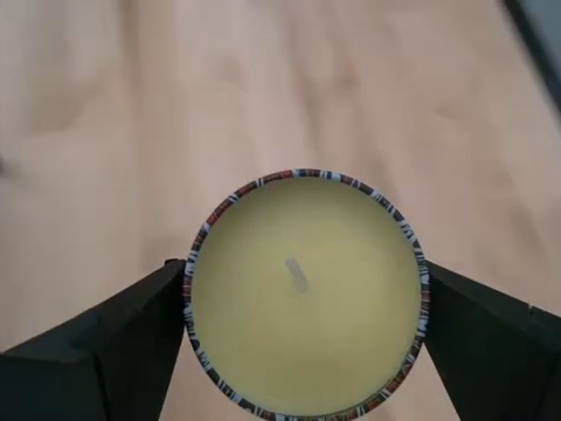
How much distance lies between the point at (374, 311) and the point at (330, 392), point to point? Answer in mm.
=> 22 mm
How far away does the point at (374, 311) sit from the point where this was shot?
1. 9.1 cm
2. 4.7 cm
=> 1
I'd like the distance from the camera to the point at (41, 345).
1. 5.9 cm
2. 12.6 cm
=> 1
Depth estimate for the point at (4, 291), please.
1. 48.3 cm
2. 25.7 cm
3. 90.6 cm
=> 2
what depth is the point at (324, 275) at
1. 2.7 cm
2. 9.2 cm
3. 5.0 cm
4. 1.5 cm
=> 2
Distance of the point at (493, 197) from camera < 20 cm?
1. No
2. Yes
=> 1
